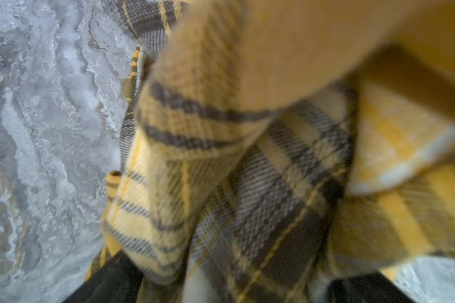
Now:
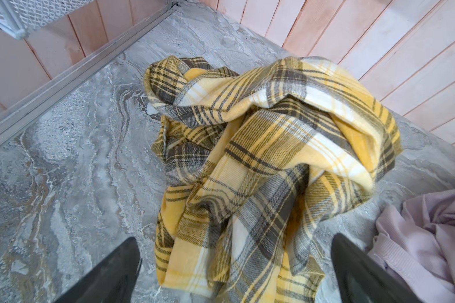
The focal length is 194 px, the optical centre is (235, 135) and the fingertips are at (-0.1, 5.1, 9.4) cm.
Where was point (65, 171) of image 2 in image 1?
[15, 48]
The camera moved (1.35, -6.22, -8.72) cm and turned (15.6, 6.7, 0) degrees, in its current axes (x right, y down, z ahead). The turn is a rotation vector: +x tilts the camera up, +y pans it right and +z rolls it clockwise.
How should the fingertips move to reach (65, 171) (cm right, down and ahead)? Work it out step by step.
Same point in image 1: (15, 48)
Lens distortion: small
Without the rotation = (15, 48) rotated by (-15.6, -6.7, 0) degrees = (-21, 98)
Parallax in x = -21 - 65 = -86 px
Pixels from centre = -21 - 235 = -256 px
Depth = (focal length * move right - pixels from centre * move ahead) / parallax = (194 * 1.35 - (-256) * (-8.72)) / (-86) = (261.9 - 2232.32) / (-86) = -1970.42 / (-86) = 22.9 cm
Right of the camera ≈ -20.0 cm
Down from the camera ≈ 4.0 cm
Offset = (right, down, depth) - fingertips = (-20.0, 4.0, 22.9) - (-0.1, 5.1, 9.4) = (-19.9, -1.1, 13.5) cm
Is that point where the fingertips would close? no
